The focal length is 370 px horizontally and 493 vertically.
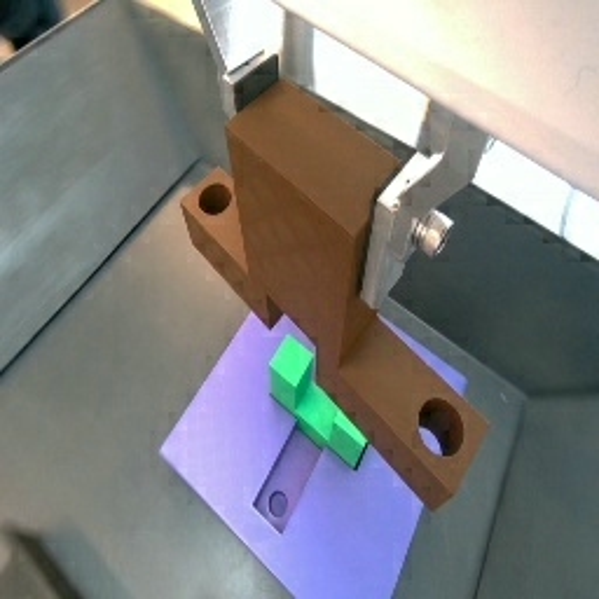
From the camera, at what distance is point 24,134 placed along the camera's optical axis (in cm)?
42.6

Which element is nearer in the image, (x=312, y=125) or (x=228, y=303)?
(x=312, y=125)

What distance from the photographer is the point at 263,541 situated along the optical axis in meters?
0.322

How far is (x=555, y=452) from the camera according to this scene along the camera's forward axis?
0.375 m

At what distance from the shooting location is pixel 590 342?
1.189 ft

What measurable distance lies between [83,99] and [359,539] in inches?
19.71

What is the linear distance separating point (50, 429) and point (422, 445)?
0.425 m

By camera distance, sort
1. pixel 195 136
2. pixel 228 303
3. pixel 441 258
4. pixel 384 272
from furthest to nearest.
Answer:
1. pixel 195 136
2. pixel 228 303
3. pixel 441 258
4. pixel 384 272

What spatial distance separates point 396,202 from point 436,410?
0.317ft

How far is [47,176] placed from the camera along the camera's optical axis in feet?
1.475

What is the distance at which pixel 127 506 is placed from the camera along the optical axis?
0.381 metres

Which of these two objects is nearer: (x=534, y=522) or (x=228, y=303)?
(x=534, y=522)

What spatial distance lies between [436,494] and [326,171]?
112 millimetres

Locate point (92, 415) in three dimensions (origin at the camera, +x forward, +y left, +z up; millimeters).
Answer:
(420, 232, -101)

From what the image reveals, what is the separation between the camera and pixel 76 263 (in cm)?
48.1

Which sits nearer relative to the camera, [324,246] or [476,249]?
[324,246]

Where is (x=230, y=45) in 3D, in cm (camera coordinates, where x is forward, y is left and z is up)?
(13.0, 2.2, 6.8)

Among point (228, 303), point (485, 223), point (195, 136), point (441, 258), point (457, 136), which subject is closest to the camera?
point (457, 136)

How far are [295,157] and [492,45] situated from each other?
0.232 feet

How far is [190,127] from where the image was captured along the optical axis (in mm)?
556

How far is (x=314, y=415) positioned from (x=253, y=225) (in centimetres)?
23.6

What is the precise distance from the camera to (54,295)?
0.468m

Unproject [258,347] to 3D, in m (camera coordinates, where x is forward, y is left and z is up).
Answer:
(0.401, 0.038, -0.040)
